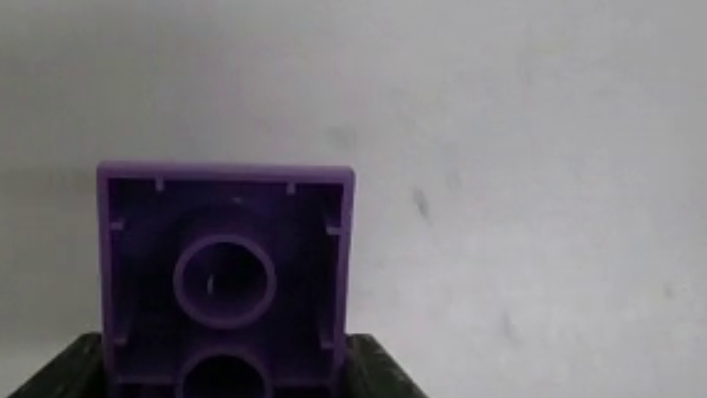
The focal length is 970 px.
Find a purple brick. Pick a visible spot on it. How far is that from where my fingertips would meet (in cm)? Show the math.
Where the fingertips would meet: at (223, 354), depth ~ 14.9 cm
Purple brick: at (223, 258), depth ~ 12.9 cm
Forward = object depth - fingertip depth = 12.9 - 14.9 = -2.0 cm
Right of the fingertips ~ 0.1 cm
Down from the fingertips ~ -1.5 cm
Distance = sqrt(forward**2 + right**2 + down**2) = sqrt((-2.0)**2 + 0.1**2 + (-1.5)**2) = 2.5 cm
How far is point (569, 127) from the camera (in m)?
0.17
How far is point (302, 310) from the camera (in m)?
0.13
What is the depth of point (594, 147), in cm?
17.2
